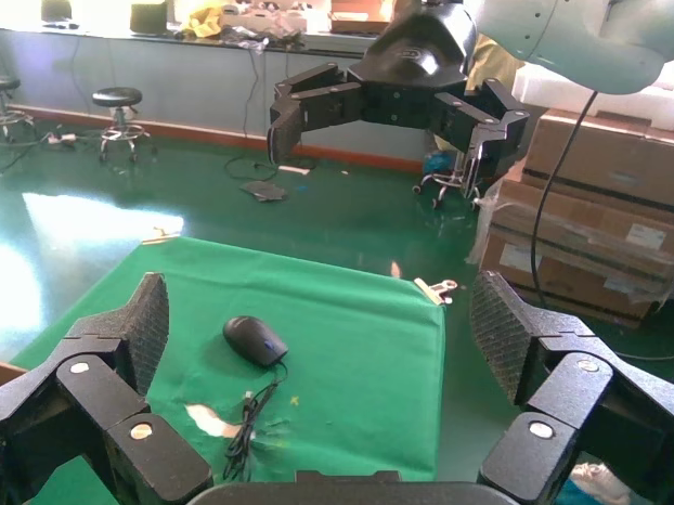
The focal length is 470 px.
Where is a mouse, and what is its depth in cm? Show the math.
Location: (254, 340)
Endpoints: (231, 319), (276, 363)
Span in the image = √((276 - 231)² + (363 - 319)²) = 63 px
Actual span ≈ 9.6 cm
Distance from the camera = focal length · actual span / span in the image = 470 · 9.6 / 63 = 71.6 cm
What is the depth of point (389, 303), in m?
0.820
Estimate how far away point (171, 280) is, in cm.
85.6
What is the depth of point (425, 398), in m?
0.649
